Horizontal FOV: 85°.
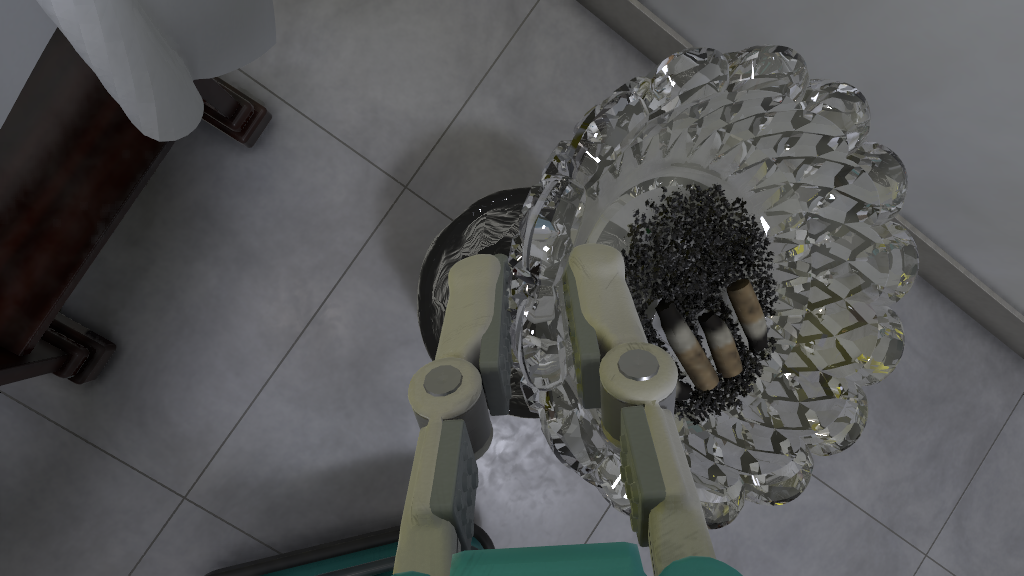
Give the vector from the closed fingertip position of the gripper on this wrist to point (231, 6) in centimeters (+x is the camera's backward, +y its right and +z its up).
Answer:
(-42.8, -28.1, 28.1)

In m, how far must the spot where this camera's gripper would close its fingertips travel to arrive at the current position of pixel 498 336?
0.018

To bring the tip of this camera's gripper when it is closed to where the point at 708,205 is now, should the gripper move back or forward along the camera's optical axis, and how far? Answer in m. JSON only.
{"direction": "forward", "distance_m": 0.027}

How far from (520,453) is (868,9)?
2.574 feet

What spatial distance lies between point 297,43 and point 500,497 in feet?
2.664

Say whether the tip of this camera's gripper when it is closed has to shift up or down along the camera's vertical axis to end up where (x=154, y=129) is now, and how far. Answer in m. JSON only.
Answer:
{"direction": "up", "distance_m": 0.129}

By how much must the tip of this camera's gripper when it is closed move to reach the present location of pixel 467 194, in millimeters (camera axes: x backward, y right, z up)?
(-808, -80, 160)

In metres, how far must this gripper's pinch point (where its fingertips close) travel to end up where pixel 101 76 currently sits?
0.431

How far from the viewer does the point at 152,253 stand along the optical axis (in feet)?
2.813

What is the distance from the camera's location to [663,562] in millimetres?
73

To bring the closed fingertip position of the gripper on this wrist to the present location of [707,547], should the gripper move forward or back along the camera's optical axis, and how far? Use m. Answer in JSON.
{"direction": "back", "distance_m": 0.046}

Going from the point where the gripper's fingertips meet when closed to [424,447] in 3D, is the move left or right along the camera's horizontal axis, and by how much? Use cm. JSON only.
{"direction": "left", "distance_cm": 1.9}

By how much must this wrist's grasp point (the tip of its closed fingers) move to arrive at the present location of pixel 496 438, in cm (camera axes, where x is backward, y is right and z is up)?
(-82.5, -3.2, -25.1)

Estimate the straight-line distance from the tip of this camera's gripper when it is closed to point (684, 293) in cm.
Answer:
4.7

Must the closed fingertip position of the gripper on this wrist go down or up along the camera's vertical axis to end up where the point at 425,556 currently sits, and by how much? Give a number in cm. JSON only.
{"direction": "down", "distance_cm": 3.3}

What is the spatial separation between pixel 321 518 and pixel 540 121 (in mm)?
748

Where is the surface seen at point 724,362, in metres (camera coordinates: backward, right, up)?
(-0.150, 0.057, -0.020)

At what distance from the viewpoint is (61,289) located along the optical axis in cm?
70.5

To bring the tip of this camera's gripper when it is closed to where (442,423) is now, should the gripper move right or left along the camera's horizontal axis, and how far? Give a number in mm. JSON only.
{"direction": "left", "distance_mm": 17}

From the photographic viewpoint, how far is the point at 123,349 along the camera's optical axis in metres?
0.854
